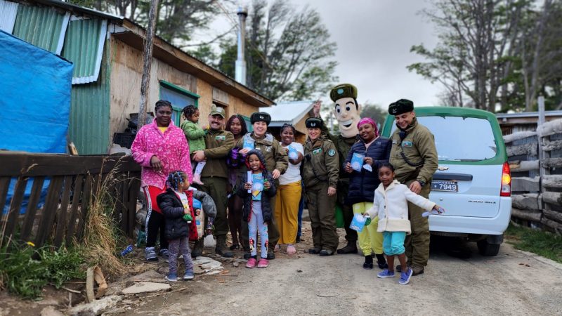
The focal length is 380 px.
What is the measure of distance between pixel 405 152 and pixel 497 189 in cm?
134

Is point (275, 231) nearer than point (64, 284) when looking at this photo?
No

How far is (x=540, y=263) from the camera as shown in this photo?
5055 mm

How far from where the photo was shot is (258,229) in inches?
197

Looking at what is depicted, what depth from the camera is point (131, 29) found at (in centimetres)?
654

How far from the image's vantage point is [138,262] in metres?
4.30

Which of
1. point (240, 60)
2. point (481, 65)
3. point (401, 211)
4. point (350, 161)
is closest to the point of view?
point (401, 211)

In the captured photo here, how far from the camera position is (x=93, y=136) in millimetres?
6660

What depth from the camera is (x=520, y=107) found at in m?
25.5

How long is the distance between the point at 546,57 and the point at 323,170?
25.5m

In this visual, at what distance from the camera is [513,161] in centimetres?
838

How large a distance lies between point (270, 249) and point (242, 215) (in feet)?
1.99

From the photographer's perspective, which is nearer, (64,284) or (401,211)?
(64,284)

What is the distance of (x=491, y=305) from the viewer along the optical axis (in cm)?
343

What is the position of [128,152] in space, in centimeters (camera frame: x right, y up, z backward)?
(-266, 10, -659)

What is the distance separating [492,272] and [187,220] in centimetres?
366

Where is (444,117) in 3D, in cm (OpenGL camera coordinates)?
(226, 56, -525)

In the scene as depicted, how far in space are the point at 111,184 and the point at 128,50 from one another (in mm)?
3677

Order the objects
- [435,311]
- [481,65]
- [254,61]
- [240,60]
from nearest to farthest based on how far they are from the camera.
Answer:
[435,311]
[240,60]
[481,65]
[254,61]

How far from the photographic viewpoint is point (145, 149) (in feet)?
14.6

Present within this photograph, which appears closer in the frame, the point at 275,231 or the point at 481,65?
the point at 275,231

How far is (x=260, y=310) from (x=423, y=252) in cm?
209

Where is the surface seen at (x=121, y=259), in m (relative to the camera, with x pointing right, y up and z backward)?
(-1.75, -1.12, -4.16)
